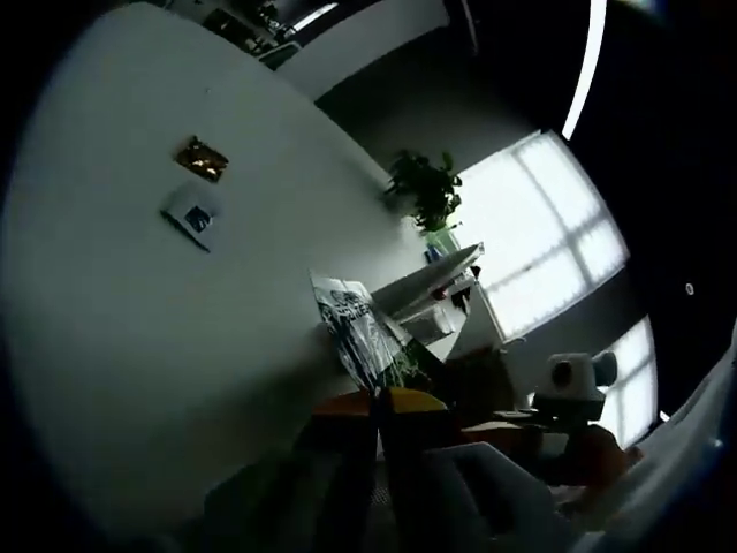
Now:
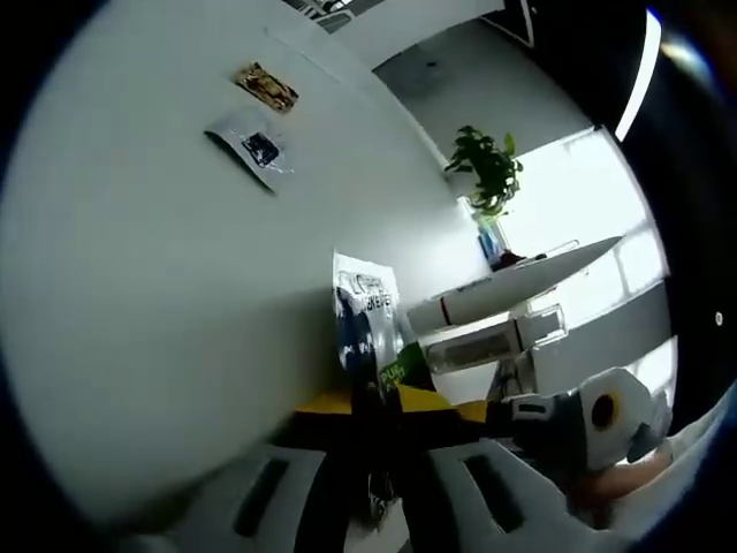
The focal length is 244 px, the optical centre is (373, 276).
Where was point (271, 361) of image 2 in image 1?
[209, 358]
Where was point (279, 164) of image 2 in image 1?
[211, 227]
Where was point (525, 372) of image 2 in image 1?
[497, 373]
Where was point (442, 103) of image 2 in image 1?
[390, 123]
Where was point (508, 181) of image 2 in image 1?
[447, 196]
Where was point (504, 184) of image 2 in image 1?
[445, 200]
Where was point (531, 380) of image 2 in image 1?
[504, 380]
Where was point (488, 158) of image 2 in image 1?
[426, 177]
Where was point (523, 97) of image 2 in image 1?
[469, 109]
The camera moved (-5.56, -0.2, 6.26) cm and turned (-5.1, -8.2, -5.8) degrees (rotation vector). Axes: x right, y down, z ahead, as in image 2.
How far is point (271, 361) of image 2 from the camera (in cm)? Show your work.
Same point in image 1: (209, 358)
Lens distortion: too large to triangulate
Estimated depth: about 9.2 cm
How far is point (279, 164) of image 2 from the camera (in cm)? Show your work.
Same point in image 1: (211, 227)
Lens distortion: too large to triangulate
Estimated depth: about 14.0 cm
